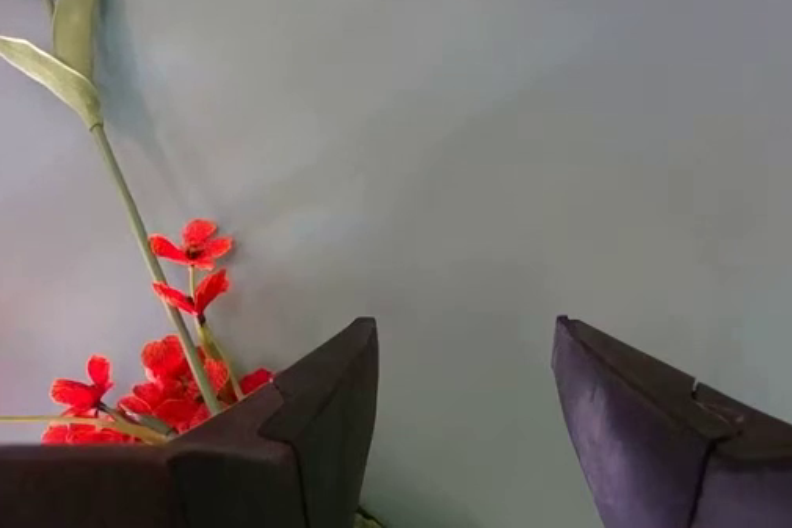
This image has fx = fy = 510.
the broad green leaf near (69, 50) in-plane fingertip correction:
left: 18.4 centimetres, then up: 6.3 centimetres
the broad green leaf near (69, 50) distance along gripper axis:
16.9 centimetres
the stem near (140, 232) separation from fingertips:
17.2 centimetres
